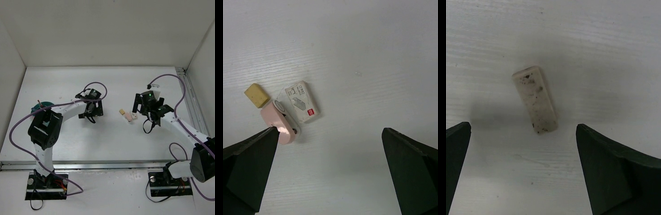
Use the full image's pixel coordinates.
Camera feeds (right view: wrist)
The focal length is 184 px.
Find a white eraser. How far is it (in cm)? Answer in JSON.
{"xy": [535, 100], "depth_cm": 13.8}
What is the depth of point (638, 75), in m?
0.144
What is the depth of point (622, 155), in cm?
8.1
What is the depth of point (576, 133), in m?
0.150
